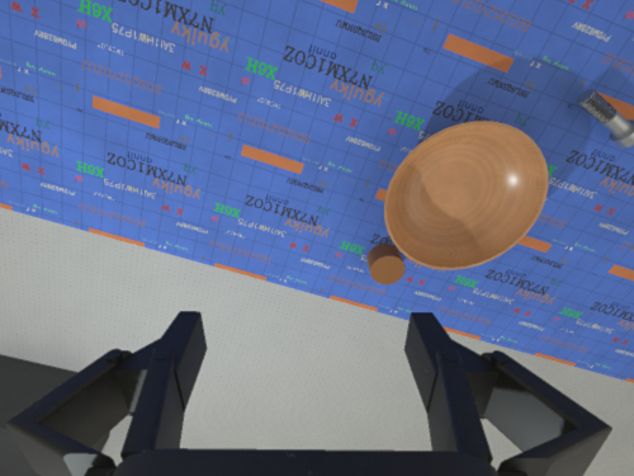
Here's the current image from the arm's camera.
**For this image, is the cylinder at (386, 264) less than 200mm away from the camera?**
No

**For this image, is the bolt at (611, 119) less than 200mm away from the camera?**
No

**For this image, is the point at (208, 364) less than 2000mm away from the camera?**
Yes

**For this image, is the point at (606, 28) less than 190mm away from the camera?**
No

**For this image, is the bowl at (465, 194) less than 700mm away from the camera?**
Yes

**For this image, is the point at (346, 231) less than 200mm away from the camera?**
No

